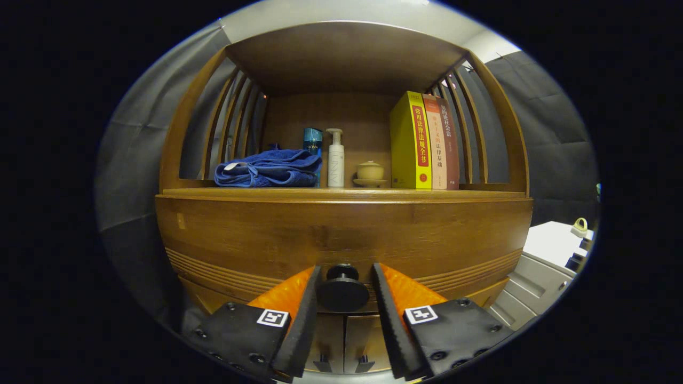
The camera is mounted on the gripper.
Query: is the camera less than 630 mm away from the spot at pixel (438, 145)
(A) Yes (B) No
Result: (A) Yes
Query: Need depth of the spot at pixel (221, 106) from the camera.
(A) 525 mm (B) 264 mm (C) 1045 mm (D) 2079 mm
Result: (B) 264 mm
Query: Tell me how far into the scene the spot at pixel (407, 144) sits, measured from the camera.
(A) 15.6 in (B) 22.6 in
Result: (A) 15.6 in
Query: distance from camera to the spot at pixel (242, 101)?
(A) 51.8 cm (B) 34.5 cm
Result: (B) 34.5 cm
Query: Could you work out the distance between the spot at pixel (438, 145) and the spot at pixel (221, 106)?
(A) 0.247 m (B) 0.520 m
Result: (B) 0.520 m
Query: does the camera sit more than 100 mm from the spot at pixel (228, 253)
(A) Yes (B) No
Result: (A) Yes
